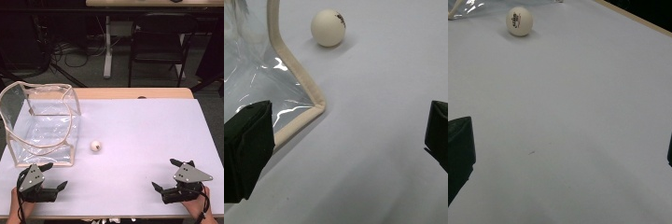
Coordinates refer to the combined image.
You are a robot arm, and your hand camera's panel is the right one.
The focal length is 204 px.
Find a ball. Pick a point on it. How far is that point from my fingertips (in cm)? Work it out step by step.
Where the fingertips would meet: at (570, 123), depth: about 11.2 cm
Ball: at (520, 22), depth: about 28.5 cm
Ahead = object depth - fingertip depth = 28.5 - 11.2 = 17.3 cm
Right of the fingertips: about -5.6 cm
Down from the fingertips: about -13.3 cm
Straight-line distance = sqrt(ahead^2 + right^2 + down^2) = sqrt(17.3^2 + (-5.6)^2 + (-13.3)^2) = 22.5 cm
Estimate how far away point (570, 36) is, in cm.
33.4
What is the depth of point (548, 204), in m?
0.15
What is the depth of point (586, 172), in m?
0.17
